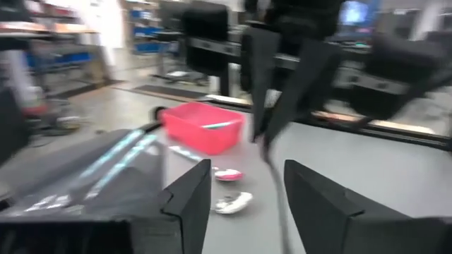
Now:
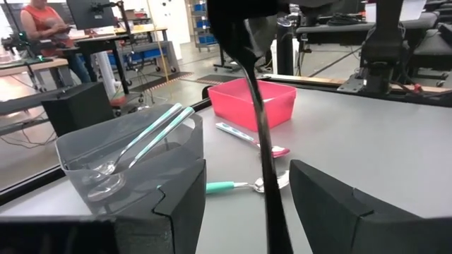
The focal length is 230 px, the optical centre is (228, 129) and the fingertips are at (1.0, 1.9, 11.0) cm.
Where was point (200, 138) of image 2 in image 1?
[160, 163]
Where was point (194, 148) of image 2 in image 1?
[153, 173]
